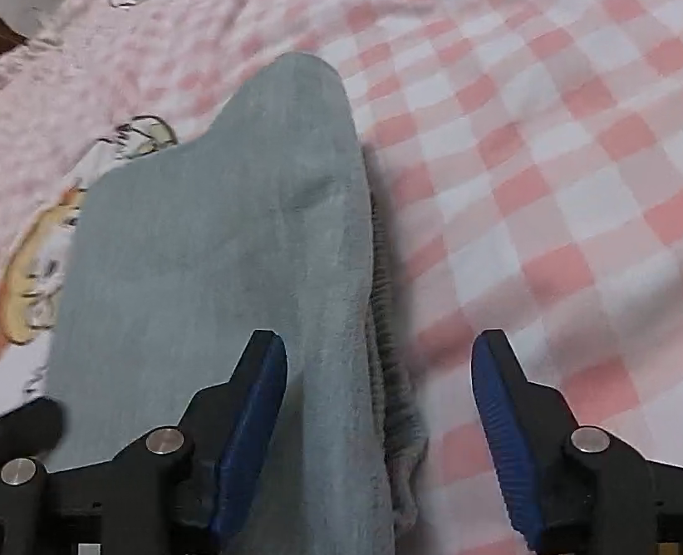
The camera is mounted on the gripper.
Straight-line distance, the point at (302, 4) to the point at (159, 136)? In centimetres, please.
I get 12.5 cm.

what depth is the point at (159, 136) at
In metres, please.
Looks like 0.302 m.

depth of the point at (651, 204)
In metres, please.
It's 0.119 m away.

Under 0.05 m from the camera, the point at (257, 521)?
No

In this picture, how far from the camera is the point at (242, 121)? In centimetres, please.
Roughly 19.9 cm from the viewpoint.

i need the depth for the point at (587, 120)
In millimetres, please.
That's 152 mm.

